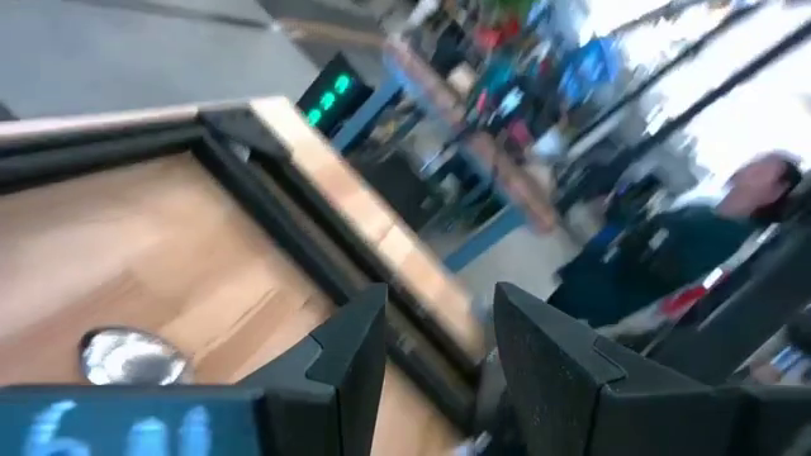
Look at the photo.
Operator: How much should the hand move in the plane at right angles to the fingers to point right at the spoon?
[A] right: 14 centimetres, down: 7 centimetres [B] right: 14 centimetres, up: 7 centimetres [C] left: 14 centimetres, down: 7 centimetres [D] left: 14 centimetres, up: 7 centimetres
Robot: [C]
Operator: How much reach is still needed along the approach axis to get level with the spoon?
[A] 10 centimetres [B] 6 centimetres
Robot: [B]
